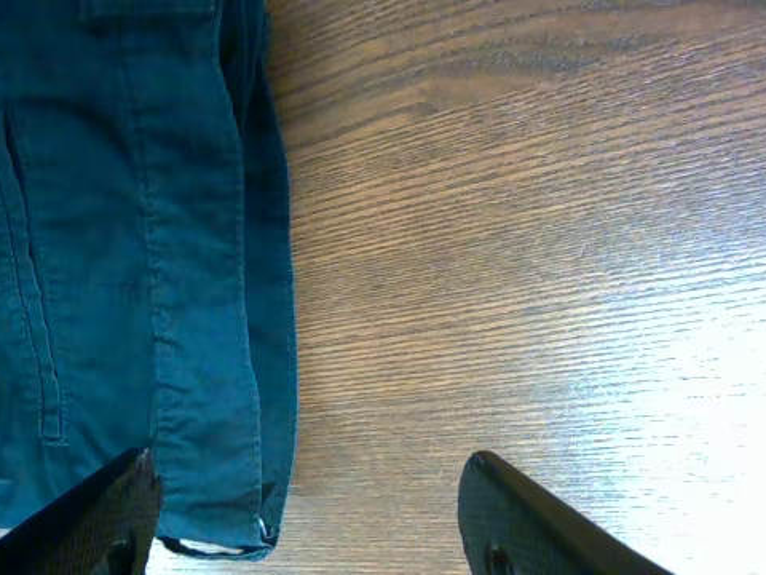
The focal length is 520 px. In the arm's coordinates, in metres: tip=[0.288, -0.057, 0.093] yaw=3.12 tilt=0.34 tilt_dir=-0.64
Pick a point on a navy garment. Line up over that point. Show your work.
Navy garment: at (48, 309)
Where the gripper would land: (388, 316)
Offset right in the image ≈ -0.140 m
Offset up in the image ≈ -0.004 m
Image right, in the arm's axes = (cos(yaw), sin(yaw)) = (cos(3.12), sin(3.12)) = (-1.000, 0.022)
Image up, in the arm's axes = (-sin(yaw), cos(yaw)) = (-0.022, -1.000)
Move = offset right · image right + offset up · image up = -0.140 · (-1.000, 0.022) + (-0.004) · (-0.022, -1.000) = (0.140, 0.001) m
Target = tip + move = (0.288, -0.057) + (0.140, 0.001) = (0.428, -0.056) m
Length of the move = √(0.140² + 0.001²) = 0.140 m
Lined up before moving (within 0.02 m)? 0.140 ≥ 0.02, so no
